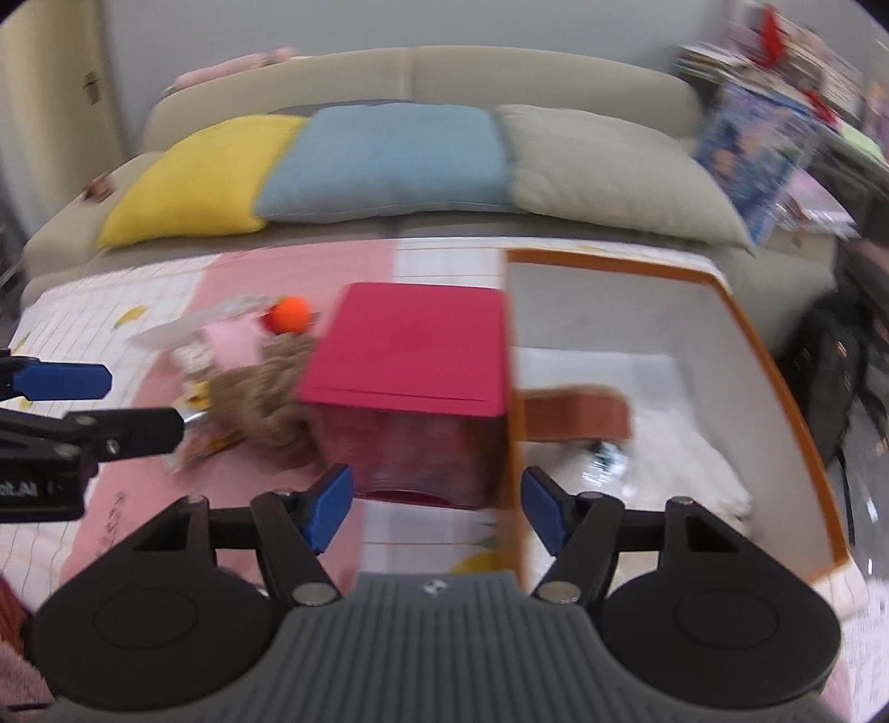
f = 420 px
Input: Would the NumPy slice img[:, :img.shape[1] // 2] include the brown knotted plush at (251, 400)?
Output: yes
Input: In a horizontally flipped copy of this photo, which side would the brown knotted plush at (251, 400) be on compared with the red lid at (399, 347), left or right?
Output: right
